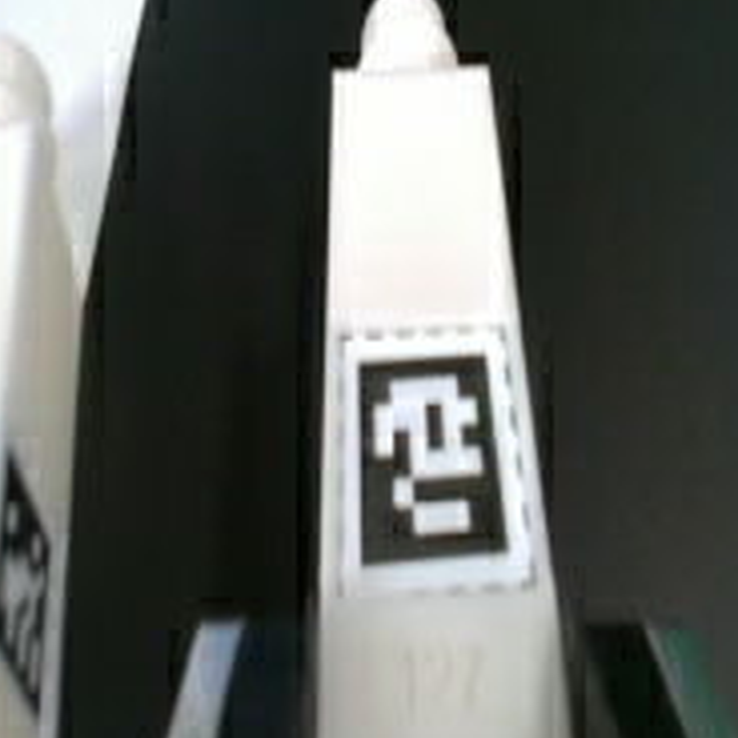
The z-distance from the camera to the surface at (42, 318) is 4.9 inches.
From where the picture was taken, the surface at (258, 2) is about 7.7 inches away.
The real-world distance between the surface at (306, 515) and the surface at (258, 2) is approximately 4.1 inches.
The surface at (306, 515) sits 5.3 inches from the camera.
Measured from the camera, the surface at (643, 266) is 6.4 inches away.
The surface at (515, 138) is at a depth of 7.1 inches.
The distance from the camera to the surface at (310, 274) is 6.2 inches.
